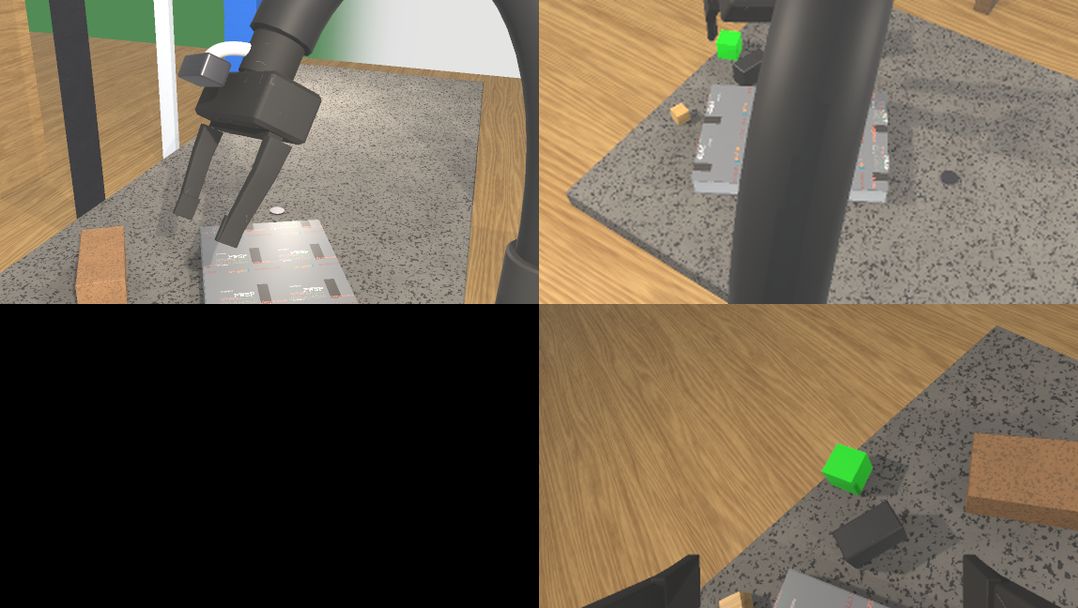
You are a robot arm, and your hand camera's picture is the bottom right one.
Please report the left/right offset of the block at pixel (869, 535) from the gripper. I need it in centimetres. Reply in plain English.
The left-right offset of the block at pixel (869, 535) with respect to the end effector is 2.0 centimetres right.
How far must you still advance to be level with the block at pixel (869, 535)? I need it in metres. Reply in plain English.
Depth-wise, along the approach, the block at pixel (869, 535) lies in front of the fingers by 0.090 metres.
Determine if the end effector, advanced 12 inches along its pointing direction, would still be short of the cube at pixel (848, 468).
No.
